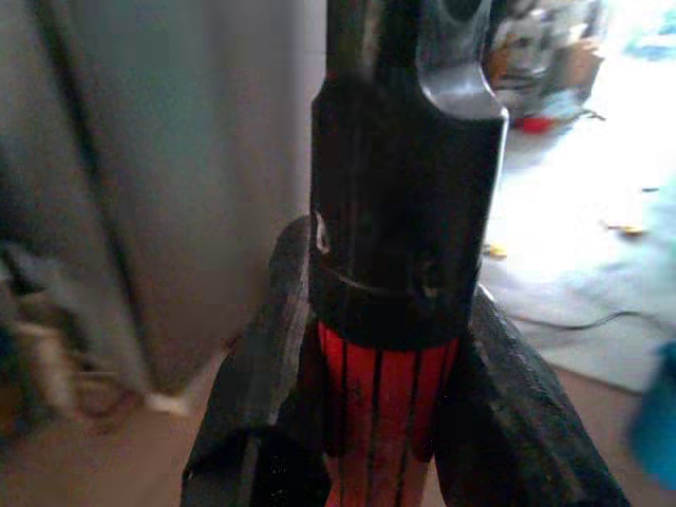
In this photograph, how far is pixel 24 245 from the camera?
819mm

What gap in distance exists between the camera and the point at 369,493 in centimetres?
7.6

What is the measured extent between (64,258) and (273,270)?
0.87 meters

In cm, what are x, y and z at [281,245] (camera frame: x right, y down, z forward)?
(-1.2, -0.1, 8.5)

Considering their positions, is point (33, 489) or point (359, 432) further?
point (33, 489)

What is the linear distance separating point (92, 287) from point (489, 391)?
34.55 inches

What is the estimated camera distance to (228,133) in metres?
0.83

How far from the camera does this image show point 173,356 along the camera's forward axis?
0.87 metres

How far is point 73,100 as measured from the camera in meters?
0.59

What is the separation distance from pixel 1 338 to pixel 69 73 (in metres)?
0.52

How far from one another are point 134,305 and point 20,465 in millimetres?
447

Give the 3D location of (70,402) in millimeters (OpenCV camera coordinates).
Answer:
(-578, 322, 909)

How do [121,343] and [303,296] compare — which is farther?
[121,343]

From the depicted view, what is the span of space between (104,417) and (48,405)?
0.400 feet

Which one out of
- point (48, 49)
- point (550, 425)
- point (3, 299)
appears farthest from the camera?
point (3, 299)

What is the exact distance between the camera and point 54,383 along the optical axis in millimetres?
881

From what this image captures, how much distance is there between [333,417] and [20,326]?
0.96 metres

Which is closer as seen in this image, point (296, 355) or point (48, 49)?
point (296, 355)

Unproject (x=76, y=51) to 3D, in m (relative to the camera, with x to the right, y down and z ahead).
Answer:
(-0.344, -0.260, 0.554)

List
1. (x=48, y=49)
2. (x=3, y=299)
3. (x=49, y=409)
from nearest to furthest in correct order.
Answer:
(x=48, y=49) → (x=3, y=299) → (x=49, y=409)

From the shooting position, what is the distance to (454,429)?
0.209 feet

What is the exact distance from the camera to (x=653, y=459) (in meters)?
0.88

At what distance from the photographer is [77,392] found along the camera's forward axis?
906 millimetres
